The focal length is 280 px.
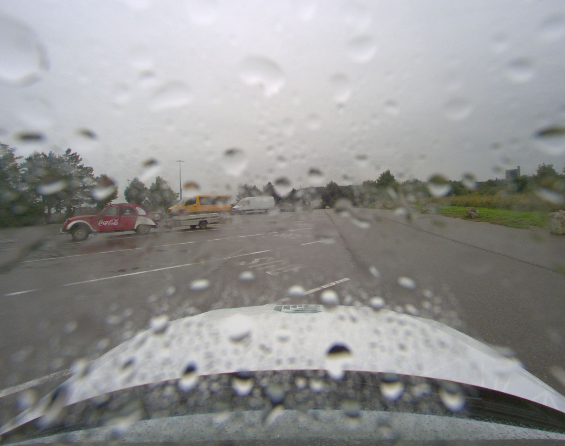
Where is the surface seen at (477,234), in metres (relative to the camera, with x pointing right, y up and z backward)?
(6.39, -0.36, -9.10)

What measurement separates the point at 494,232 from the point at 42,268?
12.8 metres

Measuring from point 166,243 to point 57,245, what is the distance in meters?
4.08

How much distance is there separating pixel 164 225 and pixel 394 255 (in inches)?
465

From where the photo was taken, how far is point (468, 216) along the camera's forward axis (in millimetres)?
13881

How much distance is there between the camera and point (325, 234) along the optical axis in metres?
11.5

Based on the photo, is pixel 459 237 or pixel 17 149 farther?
pixel 17 149

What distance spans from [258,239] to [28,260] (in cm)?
662

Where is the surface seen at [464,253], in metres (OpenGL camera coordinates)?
(4.32, -0.71, -6.61)

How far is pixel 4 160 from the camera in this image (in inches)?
1868

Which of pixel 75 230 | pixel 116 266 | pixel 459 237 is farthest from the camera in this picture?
pixel 116 266

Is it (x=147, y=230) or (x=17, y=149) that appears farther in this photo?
(x=17, y=149)

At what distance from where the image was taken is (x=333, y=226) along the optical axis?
1502 cm

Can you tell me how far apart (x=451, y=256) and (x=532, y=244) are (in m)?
2.54

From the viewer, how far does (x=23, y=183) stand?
43.2 meters

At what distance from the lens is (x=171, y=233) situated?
13.4 meters

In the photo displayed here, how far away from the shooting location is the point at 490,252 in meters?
6.46

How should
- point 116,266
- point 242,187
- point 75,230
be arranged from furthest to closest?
1. point 242,187
2. point 116,266
3. point 75,230

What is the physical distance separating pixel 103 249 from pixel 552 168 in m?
81.2

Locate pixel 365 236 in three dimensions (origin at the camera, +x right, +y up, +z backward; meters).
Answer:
(3.06, -0.46, -10.28)

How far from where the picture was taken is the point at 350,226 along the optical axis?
1412cm

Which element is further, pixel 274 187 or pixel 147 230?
pixel 274 187

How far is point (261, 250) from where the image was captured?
858cm
